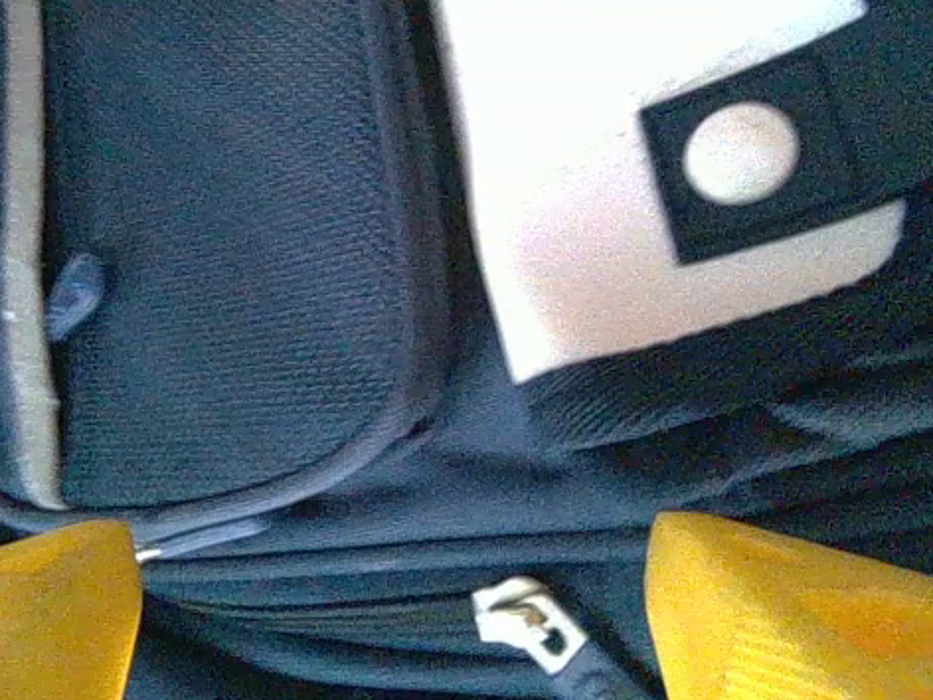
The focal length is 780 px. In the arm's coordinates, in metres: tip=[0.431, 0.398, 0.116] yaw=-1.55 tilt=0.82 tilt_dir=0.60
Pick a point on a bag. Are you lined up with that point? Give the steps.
Bag: pixel (787, 121)
Where the gripper would land, going straight down: (494, 525)
Offset right in the picture: about 0.047 m
Offset up in the picture: about 0.055 m
Picture right, in the arm's axes = (cos(yaw), sin(yaw)) = (cos(-1.55), sin(-1.55)) = (0.021, -1.000)
Picture up, in the arm's axes = (-sin(yaw), cos(yaw)) = (1.000, 0.021)
Move = offset right * picture right + offset up * picture up = 0.047 * (0.021, -1.000) + 0.055 * (1.000, 0.021) = (0.056, -0.046) m
Target = tip + move = (0.431, 0.398) + (0.056, -0.046) = (0.487, 0.352) m
Distance to move = sqrt(0.056^2 + (-0.046)^2) = 0.072 m
Lined up (within 0.02 m)? 0.072 >= 0.02, so no
